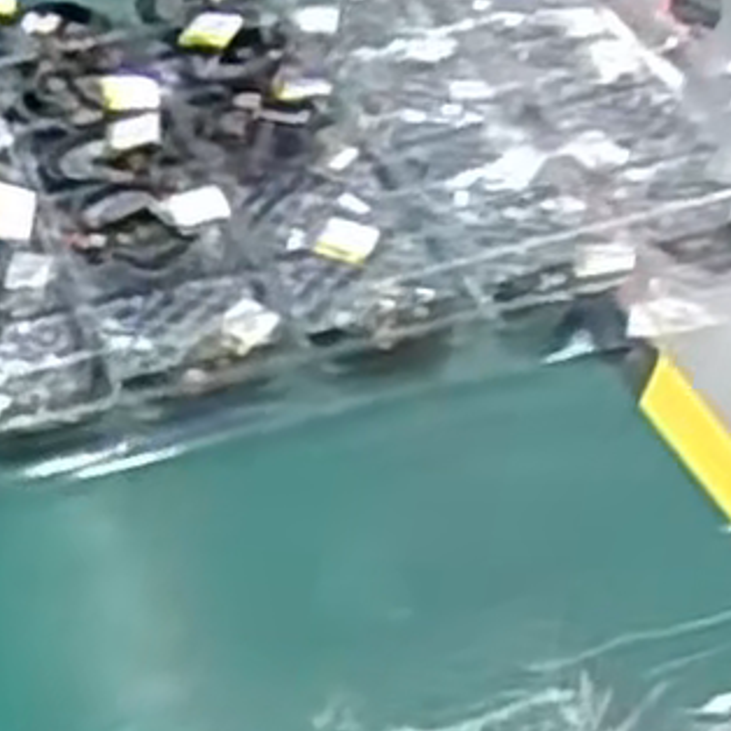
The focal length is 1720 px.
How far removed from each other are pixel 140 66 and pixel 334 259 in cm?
17.1

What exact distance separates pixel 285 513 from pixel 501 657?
3.86 inches

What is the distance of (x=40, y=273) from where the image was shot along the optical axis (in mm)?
653

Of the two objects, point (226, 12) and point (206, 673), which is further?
point (226, 12)

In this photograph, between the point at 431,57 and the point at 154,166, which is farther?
the point at 431,57

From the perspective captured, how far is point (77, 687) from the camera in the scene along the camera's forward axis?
523mm

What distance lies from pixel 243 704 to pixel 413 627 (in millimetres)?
61

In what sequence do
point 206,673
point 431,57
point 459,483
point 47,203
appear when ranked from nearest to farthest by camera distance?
point 206,673 → point 459,483 → point 47,203 → point 431,57

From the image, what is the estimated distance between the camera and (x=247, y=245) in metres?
0.67

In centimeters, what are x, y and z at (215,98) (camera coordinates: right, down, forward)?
(-6.4, -11.3, 74.7)

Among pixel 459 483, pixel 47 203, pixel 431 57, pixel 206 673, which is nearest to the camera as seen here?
pixel 206 673

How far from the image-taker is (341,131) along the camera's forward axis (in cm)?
72.6

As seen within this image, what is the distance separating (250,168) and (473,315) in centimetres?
12.1

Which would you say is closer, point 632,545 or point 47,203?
point 632,545

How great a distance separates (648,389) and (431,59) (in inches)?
9.09

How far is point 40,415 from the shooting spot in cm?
60.8

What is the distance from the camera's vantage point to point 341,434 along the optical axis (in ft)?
2.01

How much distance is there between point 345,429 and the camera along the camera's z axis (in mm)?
614

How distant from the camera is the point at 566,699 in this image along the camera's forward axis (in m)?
0.51

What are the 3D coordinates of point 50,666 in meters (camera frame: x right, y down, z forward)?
(-0.098, 0.093, 0.529)

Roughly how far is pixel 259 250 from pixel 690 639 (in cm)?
23.9

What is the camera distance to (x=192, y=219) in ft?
2.17

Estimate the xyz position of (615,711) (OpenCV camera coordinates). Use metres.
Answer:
(0.075, 0.103, 0.504)
